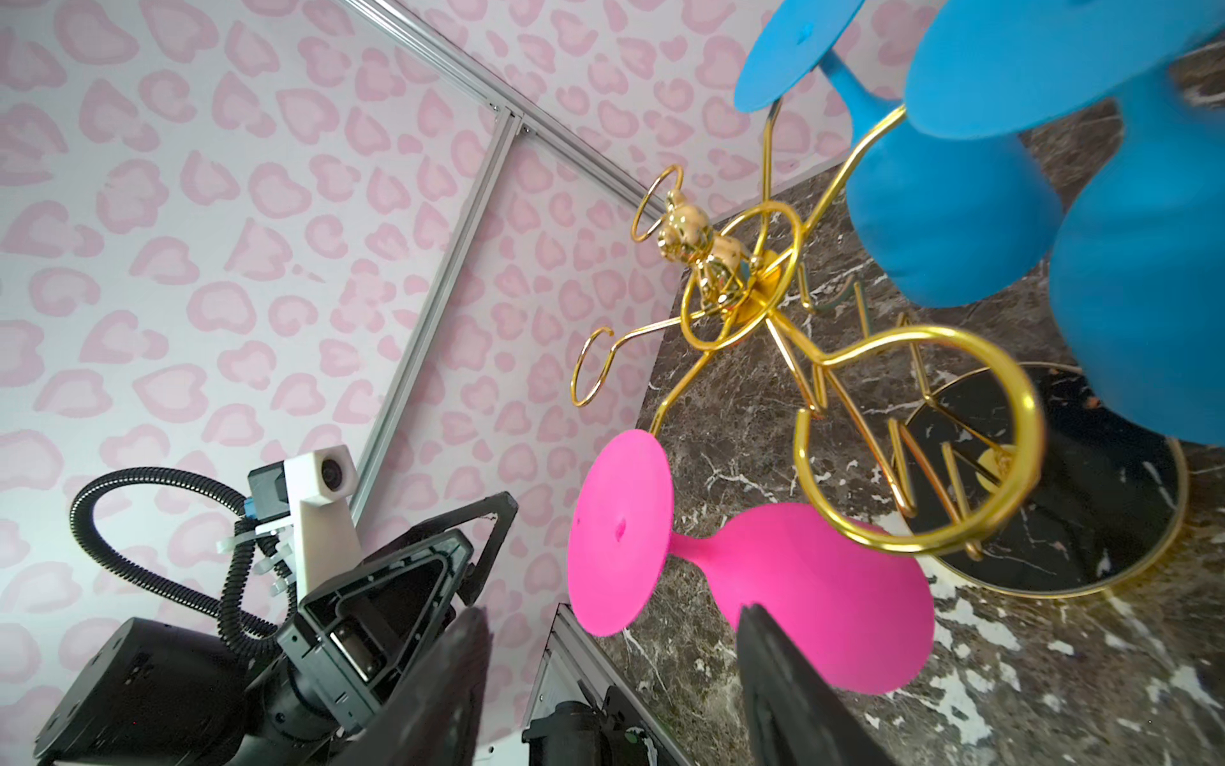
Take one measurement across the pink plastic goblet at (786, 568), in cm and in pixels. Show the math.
Actual size ≈ 17.9 cm
Endpoints: (573, 522), (933, 601)
Size in pixels = √((933 - 573)² + (601 - 522)²) = 369 px
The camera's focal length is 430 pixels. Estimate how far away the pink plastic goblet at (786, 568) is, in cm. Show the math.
Distance from the camera = focal length × actual size / size in pixels = 430 × 17.9 / 369 = 20.9 cm
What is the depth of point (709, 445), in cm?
60.3
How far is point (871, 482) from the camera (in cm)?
39.8
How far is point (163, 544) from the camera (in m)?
0.553
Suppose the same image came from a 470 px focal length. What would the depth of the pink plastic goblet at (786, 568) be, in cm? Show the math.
Distance from the camera = focal length × actual size / size in pixels = 470 × 17.9 / 369 = 22.8 cm
